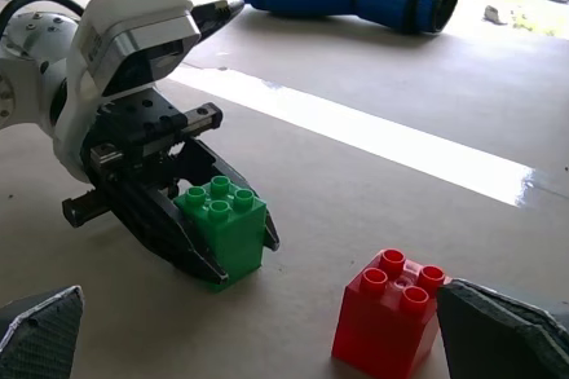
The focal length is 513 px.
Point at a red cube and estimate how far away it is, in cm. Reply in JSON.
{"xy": [390, 316], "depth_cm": 18.7}
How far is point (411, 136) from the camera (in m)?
0.391
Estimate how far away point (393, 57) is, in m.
0.551
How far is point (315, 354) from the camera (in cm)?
21.8
